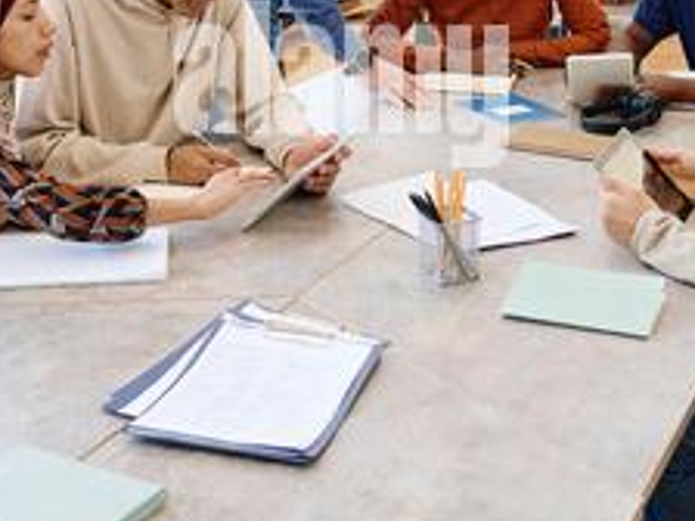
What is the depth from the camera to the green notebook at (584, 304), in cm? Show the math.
Edges: (509, 287), (662, 311)
Real span across the line of sight ≈ 20.5 cm
Apparent span = √((662 − 509)² + (311 − 287)²) = 155 px
Focal length ≈ 1410 px
Depth = focal length × real span / apparent span = 1410 × 20.5 / 155 = 186.5 cm
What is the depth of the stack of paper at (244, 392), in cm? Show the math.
Edges: (114, 394), (338, 431)
Real span across the line of sight ≈ 25.8 cm
Apparent span = √((338 − 114)² + (431 − 394)²) = 227 px
Depth = focal length × real span / apparent span = 1410 × 25.8 / 227 = 160.3 cm
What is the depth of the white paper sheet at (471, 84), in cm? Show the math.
Edges: (417, 81), (513, 85)
Real span across the line of sight ≈ 21.1 cm
Apparent span = √((513 − 417)² + (85 − 81)²) = 96 px
Depth = focal length × real span / apparent span = 1410 × 21.1 / 96 = 309.9 cm
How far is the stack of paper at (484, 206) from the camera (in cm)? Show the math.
Edges: (351, 191), (575, 230)
Real span across the line of sight ≈ 36.1 cm
Apparent span = √((575 − 351)² + (230 − 191)²) = 227 px
Depth = focal length × real span / apparent span = 1410 × 36.1 / 227 = 224.2 cm
